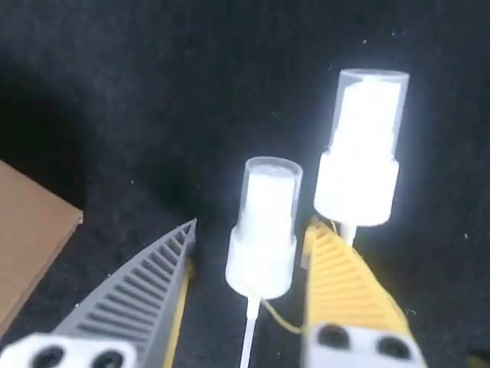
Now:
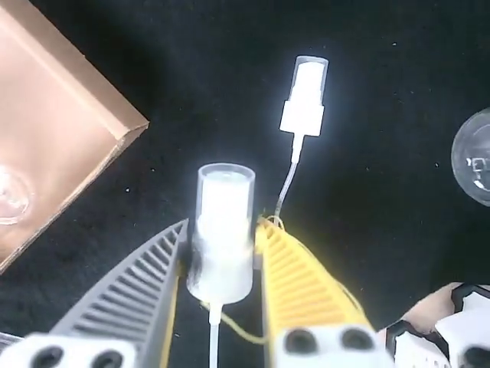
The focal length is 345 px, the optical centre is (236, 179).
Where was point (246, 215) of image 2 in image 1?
moved
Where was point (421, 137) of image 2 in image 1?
out of view
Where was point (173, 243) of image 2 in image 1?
on the gripper
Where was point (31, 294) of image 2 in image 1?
out of view
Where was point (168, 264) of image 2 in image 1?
on the gripper
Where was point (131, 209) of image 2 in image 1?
hidden
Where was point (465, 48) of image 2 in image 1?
out of view
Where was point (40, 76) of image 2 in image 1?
out of view
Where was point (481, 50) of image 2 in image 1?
out of view
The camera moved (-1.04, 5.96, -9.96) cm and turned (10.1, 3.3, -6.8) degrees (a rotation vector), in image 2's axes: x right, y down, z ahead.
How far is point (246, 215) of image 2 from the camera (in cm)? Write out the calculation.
Same point in image 1: it moved, so can't triangulate
Depth ≈ 11.7 cm
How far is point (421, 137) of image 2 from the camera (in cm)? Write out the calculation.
Same point in image 1: out of view, so can't triangulate
Depth ≈ 22.6 cm
